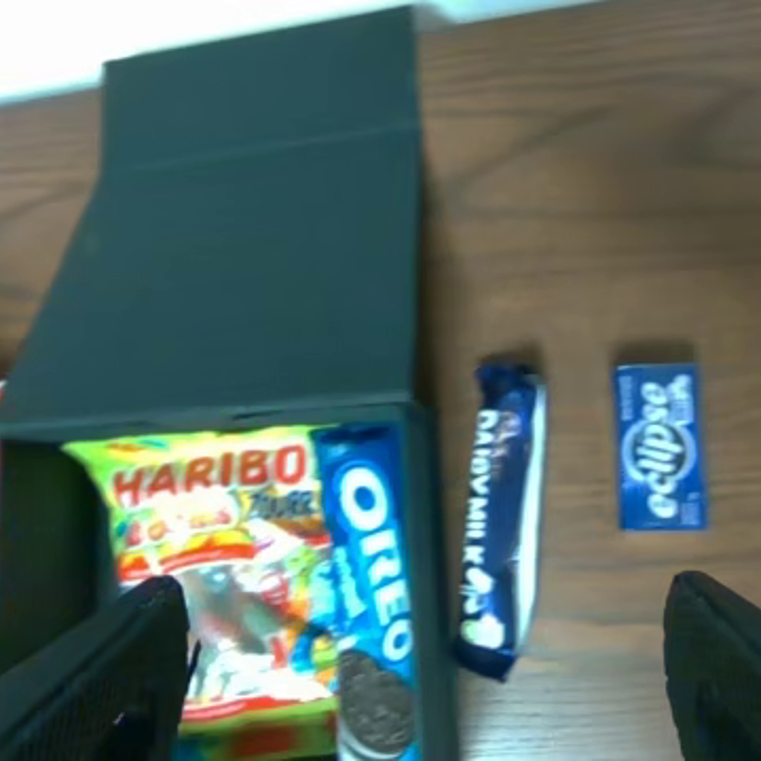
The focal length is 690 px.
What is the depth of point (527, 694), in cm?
33.2
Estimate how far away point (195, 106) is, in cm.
41.6
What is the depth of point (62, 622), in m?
0.345
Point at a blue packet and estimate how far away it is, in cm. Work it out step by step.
Pixel: (499, 552)
Endpoints: (491, 676), (515, 367)
Size in the image = √((515 - 491)² + (676 - 367)²) = 310 px
Physical size ≈ 14.5 cm
Distance = focal length × physical size / size in the image = 690 × 14.5 / 310 = 32.3 cm
